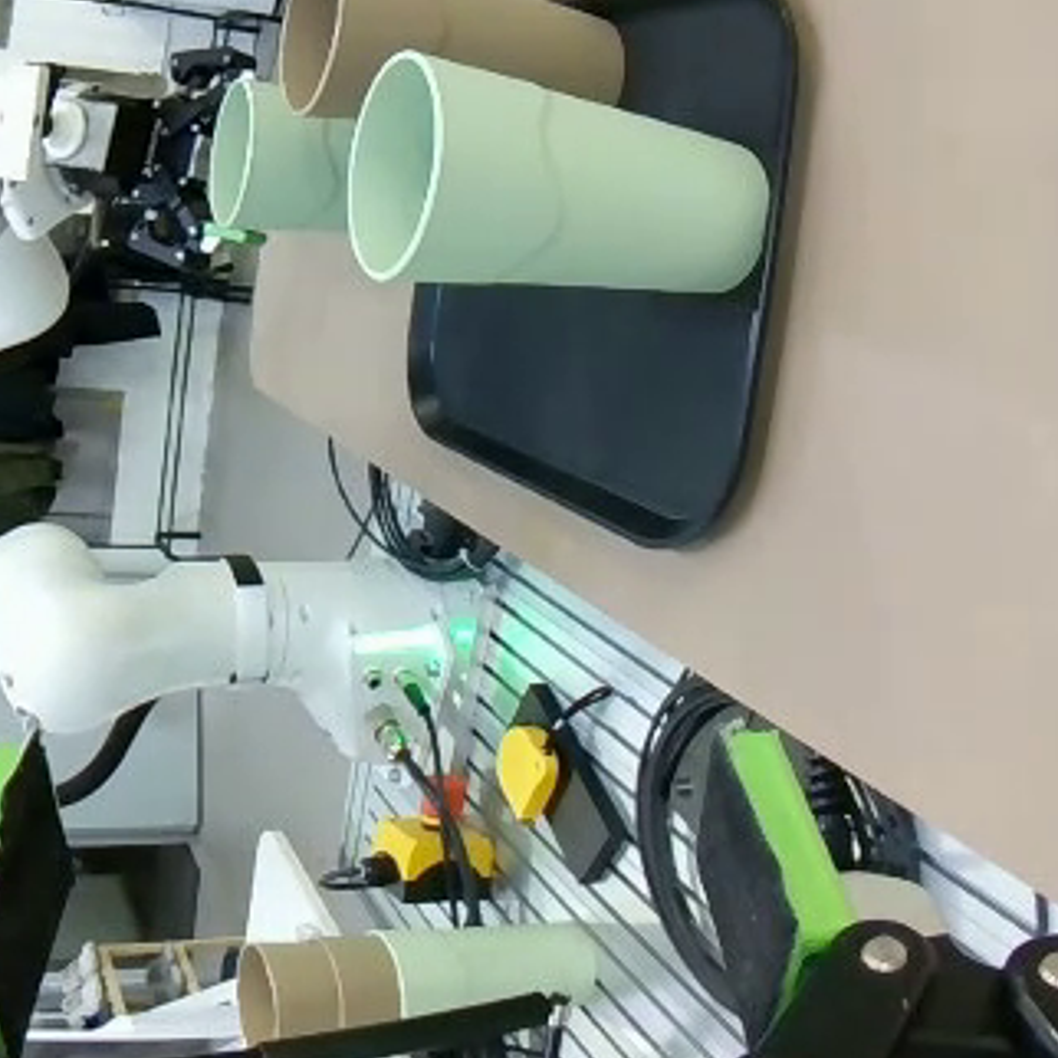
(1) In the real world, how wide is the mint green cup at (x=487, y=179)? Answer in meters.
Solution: 0.071 m.
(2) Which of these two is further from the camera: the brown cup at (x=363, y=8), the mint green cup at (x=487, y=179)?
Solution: The brown cup.
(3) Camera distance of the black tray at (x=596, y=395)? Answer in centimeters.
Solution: 59.4 cm.
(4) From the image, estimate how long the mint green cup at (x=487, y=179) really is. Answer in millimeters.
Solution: 173 mm.
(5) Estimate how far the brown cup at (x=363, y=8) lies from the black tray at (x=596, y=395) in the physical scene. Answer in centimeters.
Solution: 22.4 cm.
